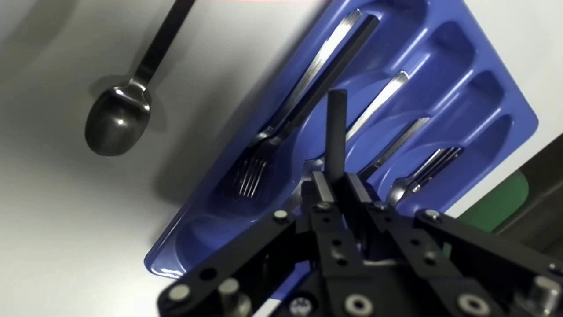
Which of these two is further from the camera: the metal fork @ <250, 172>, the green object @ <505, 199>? The green object.
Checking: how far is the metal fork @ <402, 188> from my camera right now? Roughly 370 mm.
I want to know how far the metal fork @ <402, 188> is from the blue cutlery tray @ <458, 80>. Roughly 151 mm.
